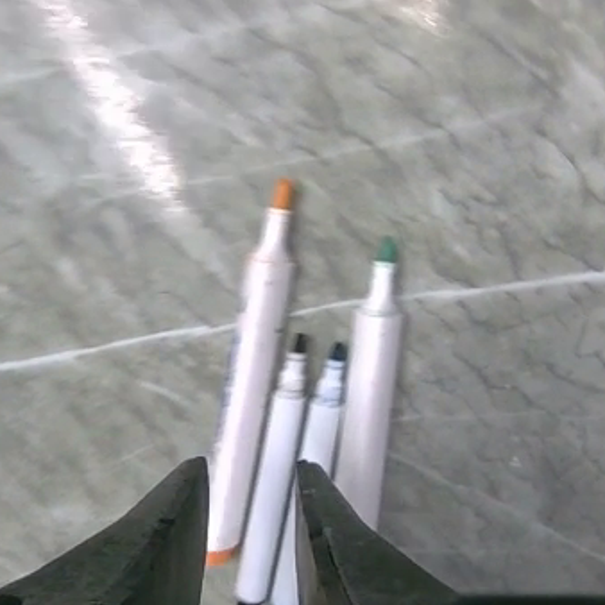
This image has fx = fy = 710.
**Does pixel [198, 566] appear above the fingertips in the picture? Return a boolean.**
False.

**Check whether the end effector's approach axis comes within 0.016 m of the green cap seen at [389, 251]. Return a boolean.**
False

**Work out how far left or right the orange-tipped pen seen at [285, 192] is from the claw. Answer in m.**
The side-to-side move that centers the gripper on the orange-tipped pen seen at [285, 192] is 0.008 m to the right.

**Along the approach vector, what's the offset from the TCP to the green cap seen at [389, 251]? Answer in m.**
In the pointing direction, the distance still to close between the jaws and the green cap seen at [389, 251] is 0.062 m.

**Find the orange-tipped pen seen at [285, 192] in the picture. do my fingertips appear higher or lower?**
The fingertips are lower in the picture.

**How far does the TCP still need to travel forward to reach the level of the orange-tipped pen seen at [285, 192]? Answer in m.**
The forward distance from the fingertips along the tool axis to the orange-tipped pen seen at [285, 192] is 0.073 m.

